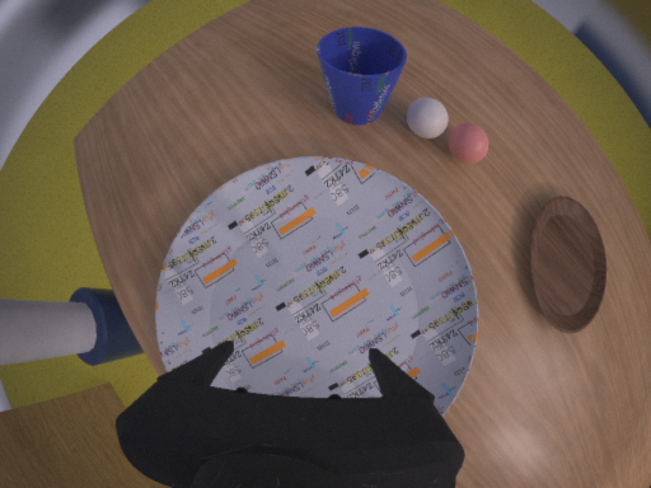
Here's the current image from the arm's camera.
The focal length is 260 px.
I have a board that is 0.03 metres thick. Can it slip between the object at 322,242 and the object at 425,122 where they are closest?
Yep.
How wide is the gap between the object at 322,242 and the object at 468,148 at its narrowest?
Roughly 0.06 metres.
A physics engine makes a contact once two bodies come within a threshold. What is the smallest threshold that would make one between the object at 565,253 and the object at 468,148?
Roughly 0.08 metres.
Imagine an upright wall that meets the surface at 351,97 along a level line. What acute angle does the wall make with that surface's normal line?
Roughly 82°.
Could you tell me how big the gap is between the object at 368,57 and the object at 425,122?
Roughly 0.02 metres.
